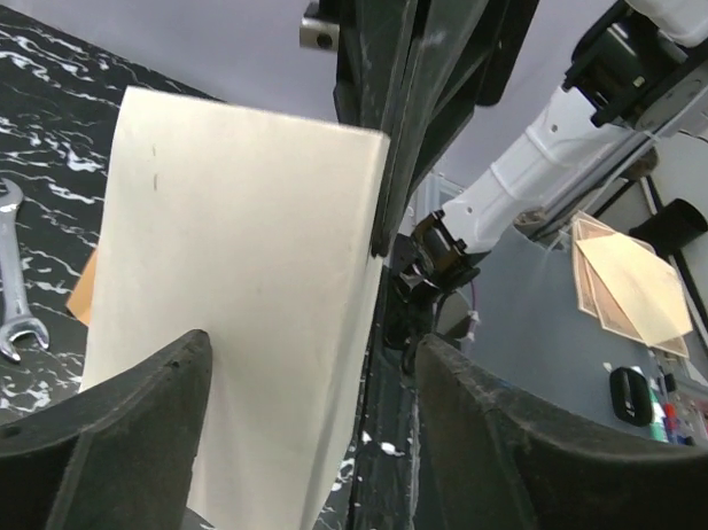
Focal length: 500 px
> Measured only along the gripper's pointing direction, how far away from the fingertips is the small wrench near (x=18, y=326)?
The small wrench near (x=18, y=326): 18.7 cm.
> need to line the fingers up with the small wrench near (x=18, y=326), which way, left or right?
The small wrench near (x=18, y=326)? left.
